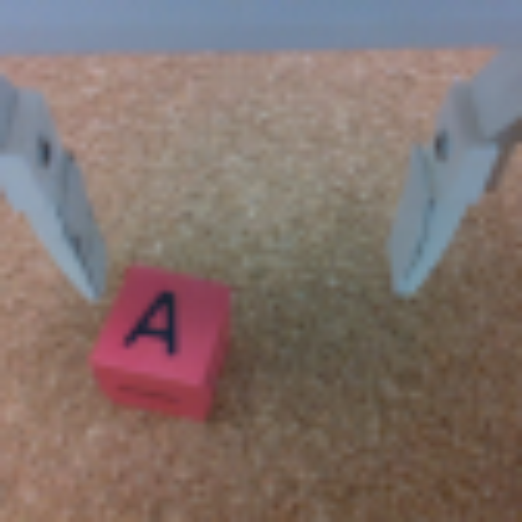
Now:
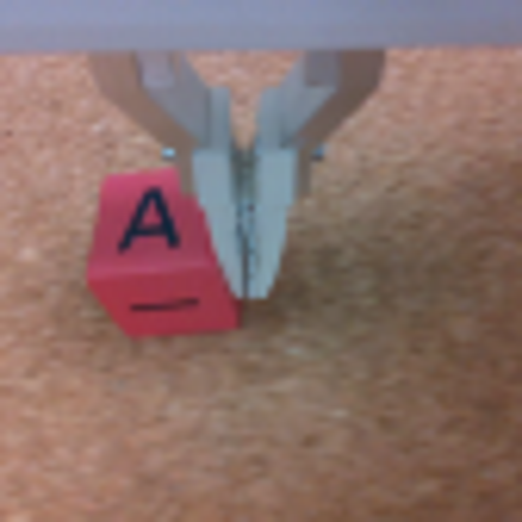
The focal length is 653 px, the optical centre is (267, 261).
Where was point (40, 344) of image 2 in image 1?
out of view
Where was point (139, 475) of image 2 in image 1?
out of view
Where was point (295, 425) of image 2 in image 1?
out of view
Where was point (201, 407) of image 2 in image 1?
out of view
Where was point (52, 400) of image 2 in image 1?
out of view
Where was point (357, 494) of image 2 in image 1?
out of view
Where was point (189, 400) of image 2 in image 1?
out of view
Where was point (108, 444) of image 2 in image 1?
out of view
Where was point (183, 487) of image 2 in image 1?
out of view
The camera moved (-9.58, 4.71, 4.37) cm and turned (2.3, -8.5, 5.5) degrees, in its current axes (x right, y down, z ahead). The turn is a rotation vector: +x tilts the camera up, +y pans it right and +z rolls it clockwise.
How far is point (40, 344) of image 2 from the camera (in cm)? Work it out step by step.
Match in image 1: out of view, so can't triangulate
Estimated depth ≈ 19.7 cm
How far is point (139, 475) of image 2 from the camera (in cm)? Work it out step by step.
Match in image 1: out of view, so can't triangulate
Estimated depth ≈ 17.0 cm
